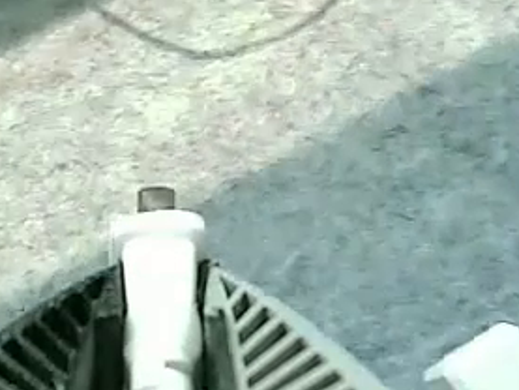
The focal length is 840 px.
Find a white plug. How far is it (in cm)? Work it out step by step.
Pixel: (156, 240)
Edge pixels: (126, 346), (201, 346)
Apparent size = 201 - 126 = 75 px
Actual size ~ 1.1 cm
Depth = focal length * actual size / apparent size = 840 * 1.1 / 75 = 12.3 cm
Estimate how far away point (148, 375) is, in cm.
11.6
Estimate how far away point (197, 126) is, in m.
0.31
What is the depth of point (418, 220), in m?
0.27
